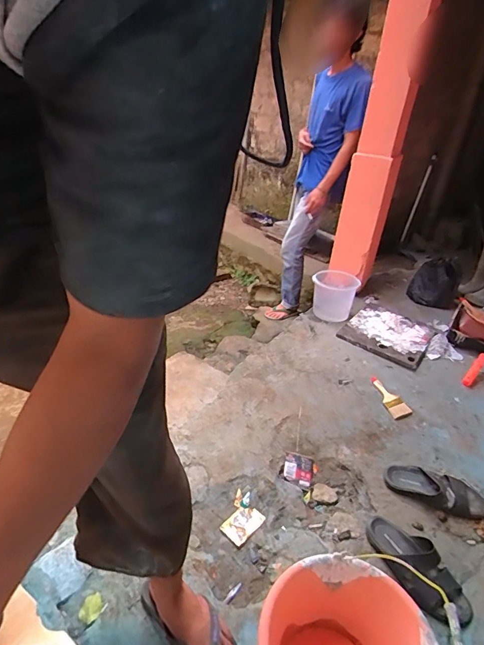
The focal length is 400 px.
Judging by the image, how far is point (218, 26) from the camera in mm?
145

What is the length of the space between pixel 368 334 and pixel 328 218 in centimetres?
132.5

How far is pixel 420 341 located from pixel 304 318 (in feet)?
1.617

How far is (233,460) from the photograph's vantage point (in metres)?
1.169

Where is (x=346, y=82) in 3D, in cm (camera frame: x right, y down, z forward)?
(53.2, -121.7, 203.0)

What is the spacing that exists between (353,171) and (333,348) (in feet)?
2.737

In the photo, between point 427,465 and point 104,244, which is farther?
point 427,465

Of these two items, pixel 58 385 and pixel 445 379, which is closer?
pixel 58 385

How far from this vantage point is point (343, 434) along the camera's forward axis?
1.258m

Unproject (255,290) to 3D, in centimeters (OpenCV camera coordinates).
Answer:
(9.3, -21.5, 272.7)

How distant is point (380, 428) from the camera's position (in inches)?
50.37

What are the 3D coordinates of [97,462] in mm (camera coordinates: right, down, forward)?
(-107, 104, 300)

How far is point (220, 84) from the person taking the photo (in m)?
0.166

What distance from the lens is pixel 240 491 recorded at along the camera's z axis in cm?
109.2

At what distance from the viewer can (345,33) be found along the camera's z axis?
89.74 inches

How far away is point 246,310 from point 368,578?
1.964 metres

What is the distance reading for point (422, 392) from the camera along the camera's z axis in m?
1.407

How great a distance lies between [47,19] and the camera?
140 mm

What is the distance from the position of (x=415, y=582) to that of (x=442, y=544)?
0.452 ft

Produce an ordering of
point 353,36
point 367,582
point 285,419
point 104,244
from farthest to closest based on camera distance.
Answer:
point 353,36
point 285,419
point 367,582
point 104,244

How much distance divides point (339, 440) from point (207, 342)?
1159 mm

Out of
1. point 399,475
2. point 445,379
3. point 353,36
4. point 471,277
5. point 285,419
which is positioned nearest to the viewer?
point 399,475

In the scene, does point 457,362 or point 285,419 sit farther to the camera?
point 457,362
